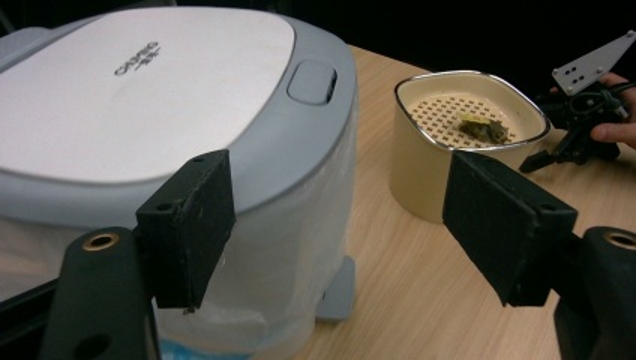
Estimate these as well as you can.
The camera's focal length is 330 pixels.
the cream container at column 419, row 173 camera depth (meters) ... 0.357
depth of the white lid at column 150, row 90 (meters) ... 0.158
the small dark-yellow scrap at column 482, row 129 camera range (meters) ... 0.347
pixel column 620, row 99 distance to camera (meters) ... 0.393
pixel column 446, row 126 depth value (meters) ... 0.370
pixel column 188, row 89 z distance from camera (meters) ... 0.159
